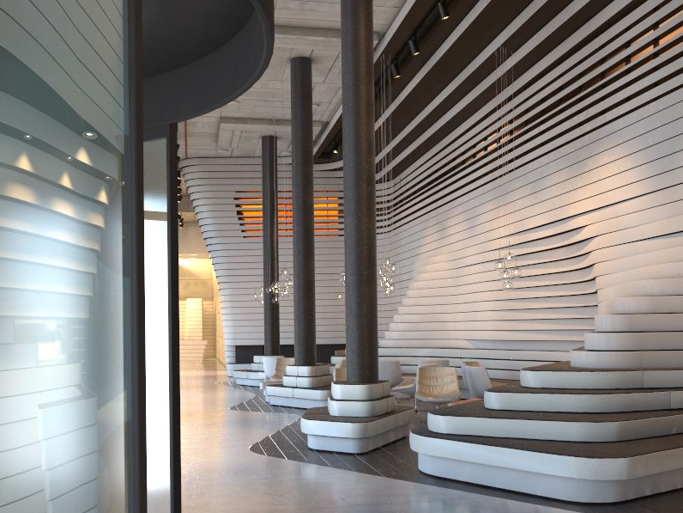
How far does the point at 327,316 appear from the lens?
69.6 ft

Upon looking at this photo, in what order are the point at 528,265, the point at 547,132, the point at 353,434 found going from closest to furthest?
the point at 353,434
the point at 547,132
the point at 528,265

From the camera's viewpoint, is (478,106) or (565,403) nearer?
(565,403)

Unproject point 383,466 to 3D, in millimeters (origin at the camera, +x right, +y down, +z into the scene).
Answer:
(413, 2031, 7212)

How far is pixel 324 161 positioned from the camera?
21.1m

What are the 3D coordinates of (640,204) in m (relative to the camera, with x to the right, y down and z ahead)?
(3.61, -0.62, 9.19)

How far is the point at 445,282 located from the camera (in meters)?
15.7

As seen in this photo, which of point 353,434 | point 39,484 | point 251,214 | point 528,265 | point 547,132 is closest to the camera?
point 39,484

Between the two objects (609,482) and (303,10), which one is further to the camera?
(303,10)

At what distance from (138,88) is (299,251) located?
1110 cm

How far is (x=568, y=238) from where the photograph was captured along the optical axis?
11127 mm

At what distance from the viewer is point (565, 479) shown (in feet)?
18.4

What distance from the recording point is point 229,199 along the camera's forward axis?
21402 mm

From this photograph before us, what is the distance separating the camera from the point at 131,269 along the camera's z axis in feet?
6.11

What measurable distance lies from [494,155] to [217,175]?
9.92 metres

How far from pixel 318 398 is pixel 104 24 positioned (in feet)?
34.9

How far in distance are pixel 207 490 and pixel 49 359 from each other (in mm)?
4867

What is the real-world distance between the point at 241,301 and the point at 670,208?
14.5 m

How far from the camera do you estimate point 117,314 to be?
1824 millimetres

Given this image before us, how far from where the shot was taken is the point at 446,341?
15.5 m

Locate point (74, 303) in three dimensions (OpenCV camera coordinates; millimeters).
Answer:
(-613, 109, 1736)

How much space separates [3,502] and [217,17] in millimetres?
2455

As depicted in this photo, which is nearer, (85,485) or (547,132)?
(85,485)
